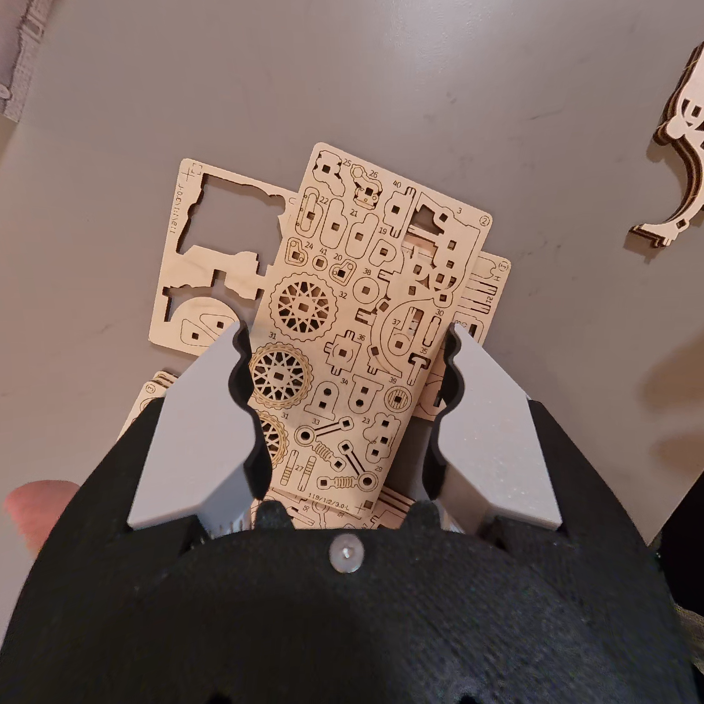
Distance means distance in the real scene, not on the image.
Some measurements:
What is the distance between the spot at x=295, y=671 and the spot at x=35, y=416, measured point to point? 20.3 cm
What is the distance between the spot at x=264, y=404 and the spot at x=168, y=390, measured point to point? 6.7 cm
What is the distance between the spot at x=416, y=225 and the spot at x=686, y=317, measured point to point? 14.9 cm
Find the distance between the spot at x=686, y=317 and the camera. 15.3 cm
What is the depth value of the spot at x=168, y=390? 9.1 cm
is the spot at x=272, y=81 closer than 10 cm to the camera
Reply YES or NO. NO
